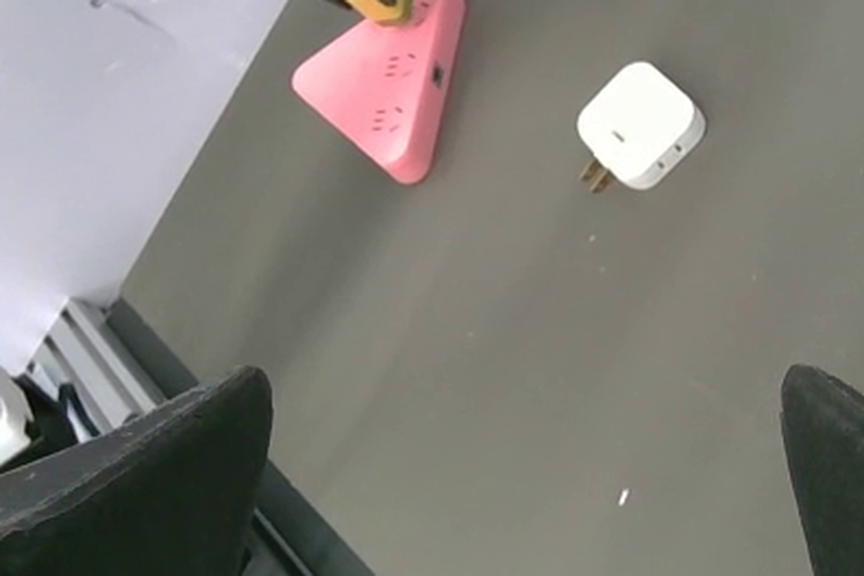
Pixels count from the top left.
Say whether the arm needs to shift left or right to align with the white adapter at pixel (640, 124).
Easy: right.
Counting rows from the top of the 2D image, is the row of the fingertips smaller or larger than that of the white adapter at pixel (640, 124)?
The row number is larger for the fingertips.
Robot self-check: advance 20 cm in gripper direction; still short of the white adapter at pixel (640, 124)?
Yes.
